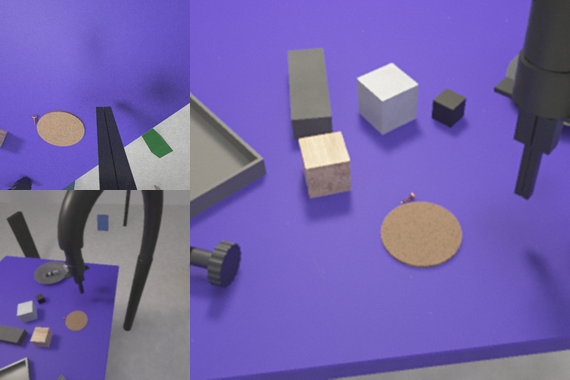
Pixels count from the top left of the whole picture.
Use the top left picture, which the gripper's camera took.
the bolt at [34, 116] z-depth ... 168 millimetres
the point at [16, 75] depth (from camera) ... 142 millimetres
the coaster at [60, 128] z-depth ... 186 millimetres
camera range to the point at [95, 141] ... 212 millimetres
